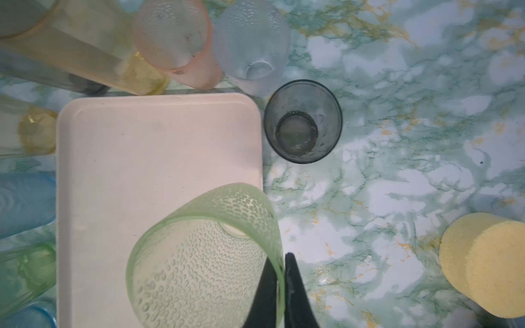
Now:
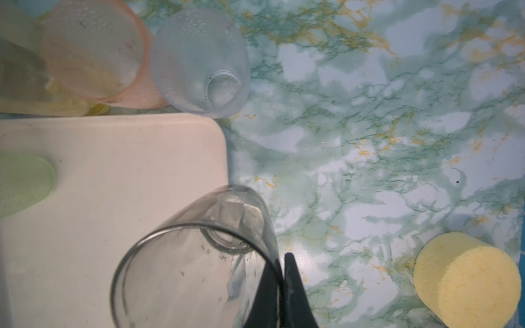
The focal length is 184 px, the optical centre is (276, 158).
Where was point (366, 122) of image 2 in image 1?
[388, 104]
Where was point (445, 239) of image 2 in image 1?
[471, 217]
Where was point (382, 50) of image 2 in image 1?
[402, 40]
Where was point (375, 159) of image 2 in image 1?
[397, 138]
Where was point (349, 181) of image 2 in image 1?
[372, 159]
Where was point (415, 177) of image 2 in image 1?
[437, 157]
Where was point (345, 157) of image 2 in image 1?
[368, 136]
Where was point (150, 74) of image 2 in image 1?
[208, 53]
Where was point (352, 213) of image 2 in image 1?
[376, 189]
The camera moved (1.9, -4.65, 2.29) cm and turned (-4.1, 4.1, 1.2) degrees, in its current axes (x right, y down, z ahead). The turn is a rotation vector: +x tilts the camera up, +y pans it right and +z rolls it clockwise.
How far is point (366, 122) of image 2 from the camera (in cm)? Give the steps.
Match in image 1: (388, 104)
Lens distortion: small
With the camera's turn undone = (388, 104) rotated by (4.1, -4.1, -1.2) degrees = (372, 90)
Disparity in y = 90 - 122 = -32 px
Pixels from centre = 90 - 158 = -68 px
Depth = (focal length · move down - pixels from centre · move ahead) / disparity = (184 · (-4.65) - (-68) · 2.29) / (-32) = (-855.6 - (-155.72)) / (-32) = -699.88 / (-32) = 21.9 cm
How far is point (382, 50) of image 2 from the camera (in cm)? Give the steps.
Match in image 1: (402, 40)
Lens distortion: small, but non-square pixels can throw off triangulation
Estimated depth ≈ 22.3 cm
